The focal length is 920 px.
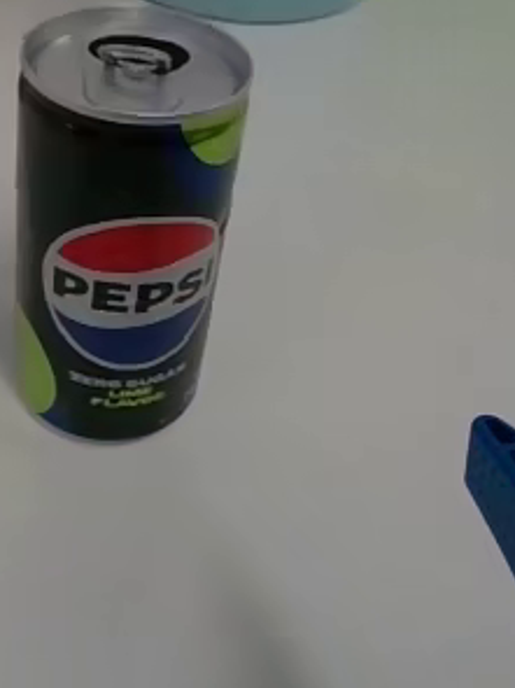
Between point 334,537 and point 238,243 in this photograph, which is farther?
point 238,243

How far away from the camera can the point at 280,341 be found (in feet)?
0.929

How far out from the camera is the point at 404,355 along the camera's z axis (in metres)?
0.287

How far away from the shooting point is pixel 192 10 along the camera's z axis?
439 mm

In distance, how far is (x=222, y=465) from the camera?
0.246 m

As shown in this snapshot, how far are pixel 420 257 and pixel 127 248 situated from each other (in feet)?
0.491

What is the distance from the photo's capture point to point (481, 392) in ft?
0.921

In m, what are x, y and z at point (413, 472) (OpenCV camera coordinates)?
(0.040, 0.032, 0.255)

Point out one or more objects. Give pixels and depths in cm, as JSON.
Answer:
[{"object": "can", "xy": [133, 222], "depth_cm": 19.6}]

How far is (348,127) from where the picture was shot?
384 mm

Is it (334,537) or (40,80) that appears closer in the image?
(40,80)

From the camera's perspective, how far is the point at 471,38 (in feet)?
1.535

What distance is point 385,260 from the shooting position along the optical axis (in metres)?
0.320

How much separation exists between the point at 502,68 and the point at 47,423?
0.307m

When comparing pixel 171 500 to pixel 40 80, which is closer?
pixel 40 80

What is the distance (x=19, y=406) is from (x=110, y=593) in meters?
0.060

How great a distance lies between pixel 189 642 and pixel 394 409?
93 mm

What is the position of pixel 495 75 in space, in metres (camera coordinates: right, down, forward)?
(0.113, -0.128, 0.439)
